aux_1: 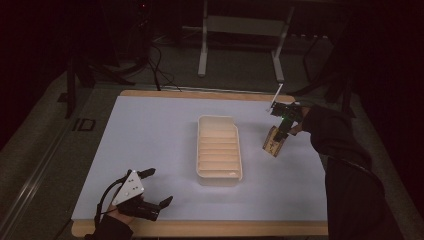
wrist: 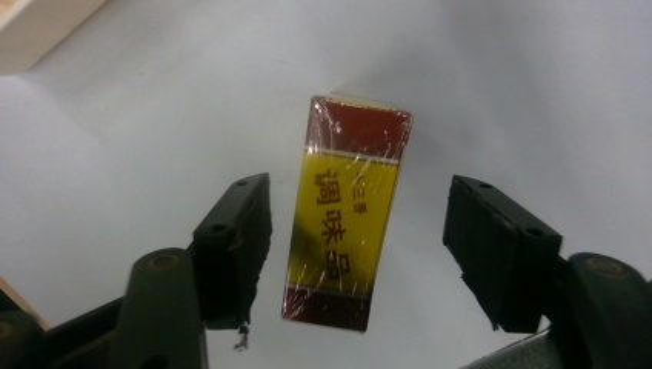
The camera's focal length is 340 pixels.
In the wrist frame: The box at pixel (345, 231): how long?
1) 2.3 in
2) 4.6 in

1

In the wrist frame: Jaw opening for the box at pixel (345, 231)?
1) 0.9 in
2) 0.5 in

1

